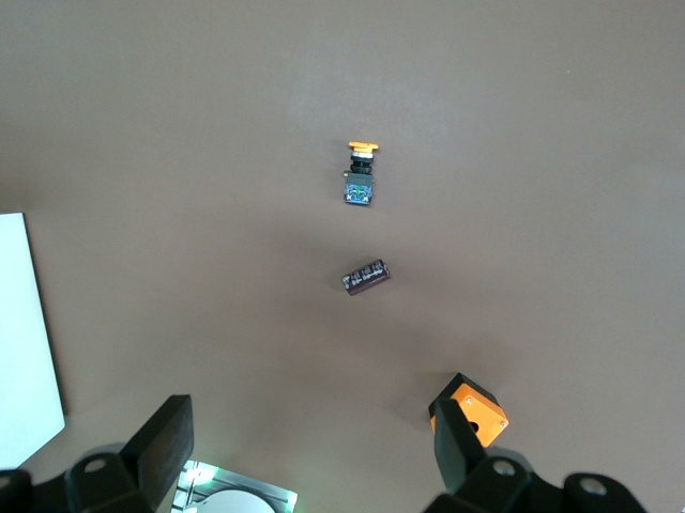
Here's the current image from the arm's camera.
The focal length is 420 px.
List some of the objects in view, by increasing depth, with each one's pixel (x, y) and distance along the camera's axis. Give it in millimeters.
blue electronic component: [359, 189], 534 mm
orange and black block: [481, 407], 556 mm
white rectangular panel: [31, 413], 610 mm

